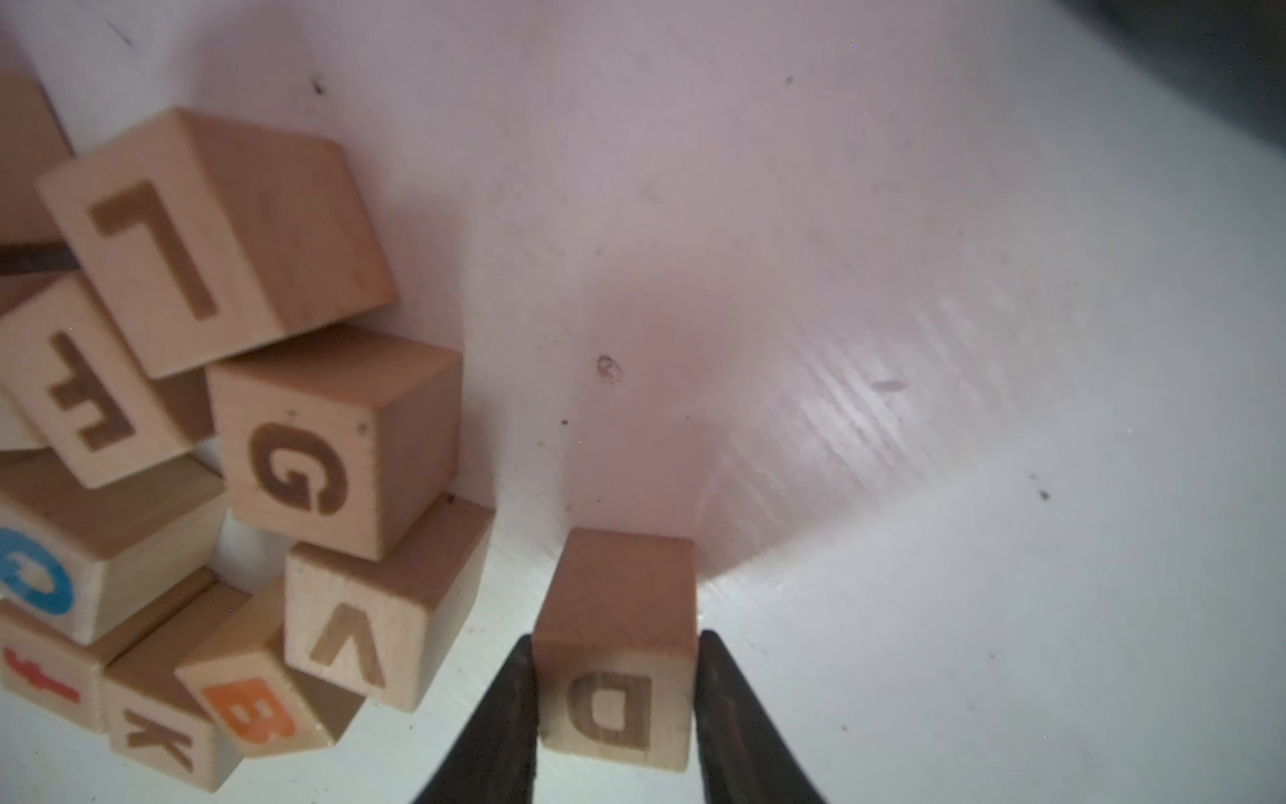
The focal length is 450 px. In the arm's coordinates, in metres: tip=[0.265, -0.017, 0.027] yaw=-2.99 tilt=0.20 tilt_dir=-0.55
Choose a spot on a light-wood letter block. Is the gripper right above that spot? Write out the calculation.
Light-wood letter block: at (211, 213)
Where the gripper would land: (627, 658)
Gap right in the image ≈ -0.058 m
Gap up in the image ≈ 0.082 m
Image right, in the arm's axes = (cos(yaw), sin(yaw)) = (cos(-2.99), sin(-2.99)) = (-0.989, -0.151)
Image up, in the arm's axes = (-sin(yaw), cos(yaw)) = (0.151, -0.989)
Move = gap right × image right + gap up × image up = -0.058 × (-0.989, -0.151) + 0.082 × (0.151, -0.989) = (0.070, -0.072) m
Target = tip + move = (0.265, -0.017) + (0.070, -0.072) = (0.335, -0.089) m
Length of the move = √(0.070² + (-0.072)²) = 0.100 m
Lined up (within 0.02 m)? 0.100 ≥ 0.02, so no
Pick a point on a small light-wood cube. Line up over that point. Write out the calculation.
Small light-wood cube: at (337, 409)
Where the gripper would land: (627, 658)
Gap right in the image ≈ -0.045 m
Gap up in the image ≈ 0.054 m
Image right, in the arm's axes = (cos(yaw), sin(yaw)) = (cos(-2.99), sin(-2.99)) = (-0.989, -0.151)
Image up, in the arm's axes = (-sin(yaw), cos(yaw)) = (0.151, -0.989)
Move = gap right × image right + gap up × image up = -0.045 × (-0.989, -0.151) + 0.054 × (0.151, -0.989) = (0.053, -0.047) m
Target = tip + move = (0.265, -0.017) + (0.053, -0.047) = (0.318, -0.064) m
Length of the move = √(0.053² + (-0.047)²) = 0.071 m
Lined up to begin with (within 0.02 m)? 0.071 ≥ 0.02, so no
